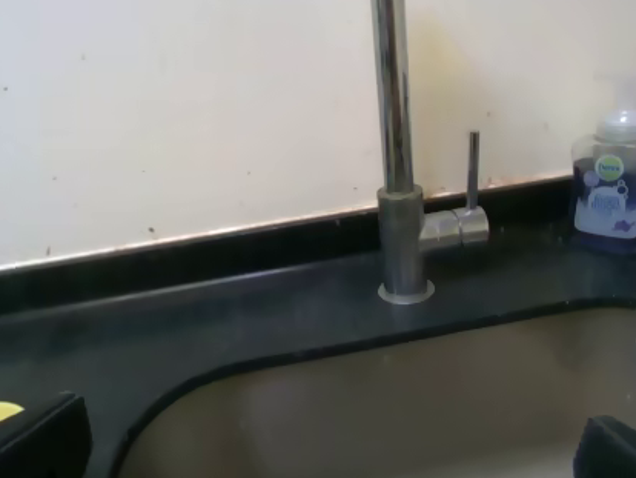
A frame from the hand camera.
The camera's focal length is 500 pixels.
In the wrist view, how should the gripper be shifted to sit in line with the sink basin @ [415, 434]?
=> About 6.9 centimetres right and 27.8 centimetres down.
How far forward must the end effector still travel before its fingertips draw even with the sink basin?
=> Approximately 24.6 centimetres.
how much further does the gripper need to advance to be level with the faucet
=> Looks like 30.7 centimetres.
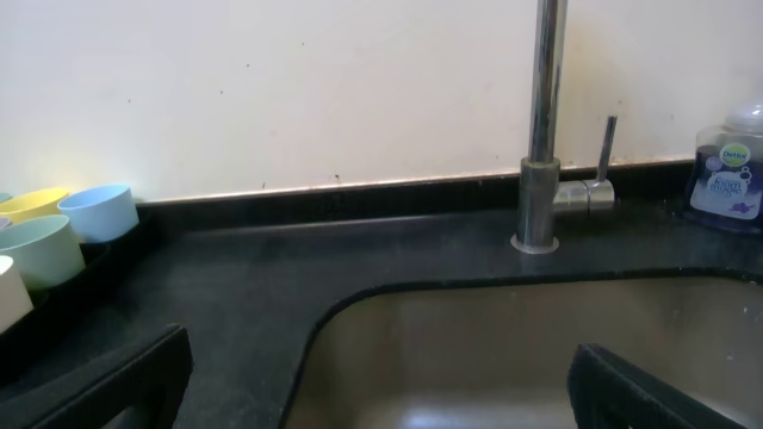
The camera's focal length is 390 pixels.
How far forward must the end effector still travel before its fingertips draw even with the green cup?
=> Approximately 24.2 centimetres.
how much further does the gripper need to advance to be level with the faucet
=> Looks like 28.9 centimetres.
